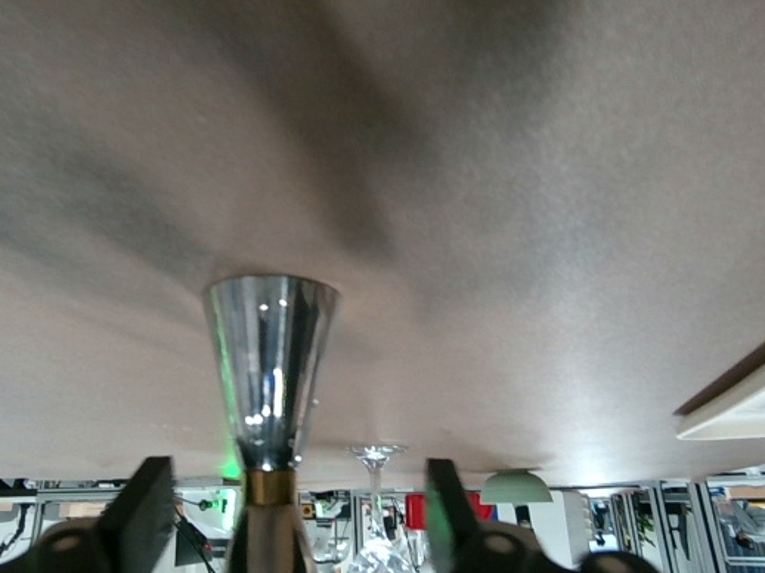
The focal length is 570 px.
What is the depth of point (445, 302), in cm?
16.7
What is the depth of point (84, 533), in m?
0.116
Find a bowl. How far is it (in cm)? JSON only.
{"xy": [516, 485], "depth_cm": 103.7}
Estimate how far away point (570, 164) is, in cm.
10.1
